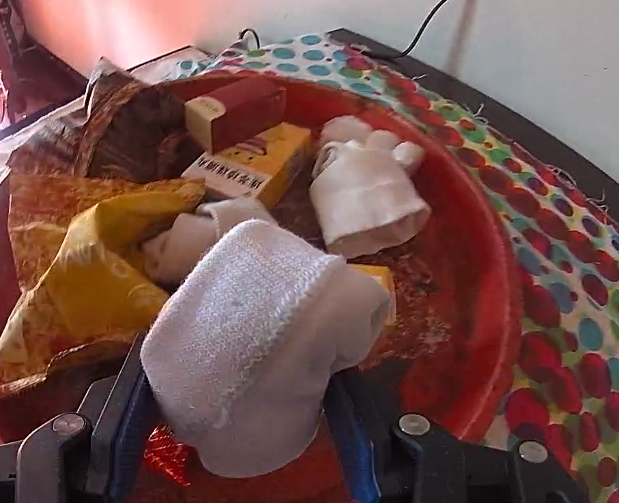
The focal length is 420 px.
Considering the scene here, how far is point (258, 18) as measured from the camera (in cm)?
60.0

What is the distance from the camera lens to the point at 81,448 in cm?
6.5

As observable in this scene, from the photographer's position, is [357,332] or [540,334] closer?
[357,332]

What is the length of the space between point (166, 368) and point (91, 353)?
0.367ft

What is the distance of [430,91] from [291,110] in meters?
0.168

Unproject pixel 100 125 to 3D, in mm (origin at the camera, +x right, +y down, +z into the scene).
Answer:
(-118, -73, 213)

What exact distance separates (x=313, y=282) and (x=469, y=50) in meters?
0.436

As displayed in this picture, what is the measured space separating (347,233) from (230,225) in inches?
2.59

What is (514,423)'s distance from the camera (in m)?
0.197

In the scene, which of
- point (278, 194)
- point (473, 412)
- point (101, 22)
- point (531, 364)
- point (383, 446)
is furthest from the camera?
point (101, 22)

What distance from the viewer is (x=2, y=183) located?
0.218 m

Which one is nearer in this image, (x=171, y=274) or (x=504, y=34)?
(x=171, y=274)

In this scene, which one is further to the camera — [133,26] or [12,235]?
[133,26]

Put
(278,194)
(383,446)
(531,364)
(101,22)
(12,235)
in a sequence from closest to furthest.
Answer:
(383,446), (12,235), (531,364), (278,194), (101,22)

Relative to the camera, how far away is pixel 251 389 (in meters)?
0.081

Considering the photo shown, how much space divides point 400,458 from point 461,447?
0.041 ft

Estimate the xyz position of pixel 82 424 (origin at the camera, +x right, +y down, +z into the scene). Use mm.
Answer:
(-43, 34, 68)

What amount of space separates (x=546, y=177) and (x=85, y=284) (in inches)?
14.45

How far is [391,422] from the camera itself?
0.082m

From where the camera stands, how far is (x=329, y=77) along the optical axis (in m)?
0.401

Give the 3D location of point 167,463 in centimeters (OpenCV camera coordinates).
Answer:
(-6.1, 9.8, 16.7)

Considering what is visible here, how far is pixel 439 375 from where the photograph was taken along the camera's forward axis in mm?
212

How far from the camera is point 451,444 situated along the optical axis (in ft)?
0.241
